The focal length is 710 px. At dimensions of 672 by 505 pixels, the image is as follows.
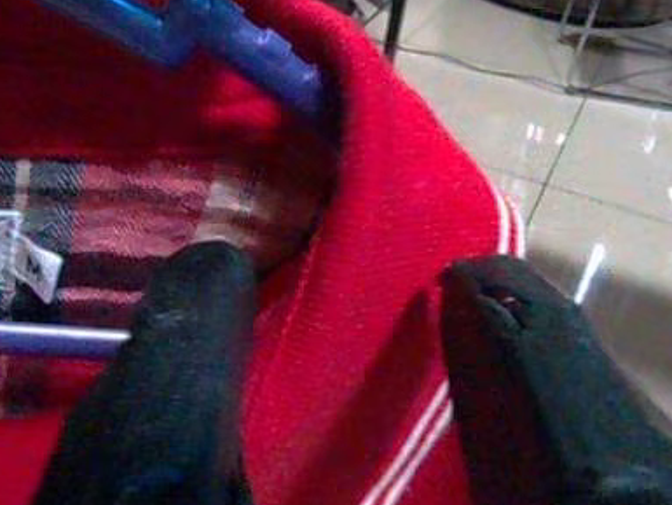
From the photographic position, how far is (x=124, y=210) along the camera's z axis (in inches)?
5.20

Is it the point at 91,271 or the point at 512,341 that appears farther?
the point at 91,271

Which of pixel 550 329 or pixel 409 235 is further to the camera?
pixel 409 235

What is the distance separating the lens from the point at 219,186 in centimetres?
13.0

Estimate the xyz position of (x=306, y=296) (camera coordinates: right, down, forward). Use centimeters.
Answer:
(-0.4, 0.6, 10.2)

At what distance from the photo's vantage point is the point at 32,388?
0.144 meters

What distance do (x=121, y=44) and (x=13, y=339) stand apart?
6.0 cm

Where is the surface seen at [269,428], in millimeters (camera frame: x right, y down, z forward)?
(-10, 25, 103)

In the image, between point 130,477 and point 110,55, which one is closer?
point 130,477

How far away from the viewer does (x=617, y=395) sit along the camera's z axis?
6.8cm

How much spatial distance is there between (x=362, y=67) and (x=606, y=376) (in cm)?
5.5

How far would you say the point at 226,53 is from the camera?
0.104m

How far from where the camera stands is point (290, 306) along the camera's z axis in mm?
105

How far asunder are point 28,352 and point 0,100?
0.155ft

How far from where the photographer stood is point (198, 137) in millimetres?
125

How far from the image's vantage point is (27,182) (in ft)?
0.424

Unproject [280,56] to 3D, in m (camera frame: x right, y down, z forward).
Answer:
(-0.008, -0.029, 0.105)

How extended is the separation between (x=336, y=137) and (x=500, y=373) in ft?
0.163

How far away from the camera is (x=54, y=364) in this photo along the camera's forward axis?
0.462 feet

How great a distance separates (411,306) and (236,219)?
0.041 meters
